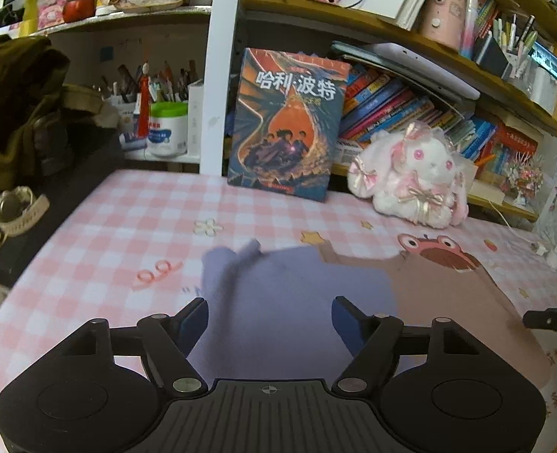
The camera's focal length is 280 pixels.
Seen from the camera, the sweater seen at (293, 299) lies at a depth of 10.4 inches.
From the lens, the surface at (494, 97) is about 20.1 inches away.
In the real scene, the sweater seen at (293, 299) and the pink checked worktop seen at (119, 219) are separated by 10.1 inches, point to point.
Seen from the camera, the surface at (433, 411) lies at a depth of 1.8 inches.
The distance from the camera to the surface at (308, 263) is 12.2 inches.
From the surface at (237, 153) to the surface at (160, 180) it is 5.5 inches.
The surface at (308, 263) and the surface at (433, 411) are 10.4 inches apart.
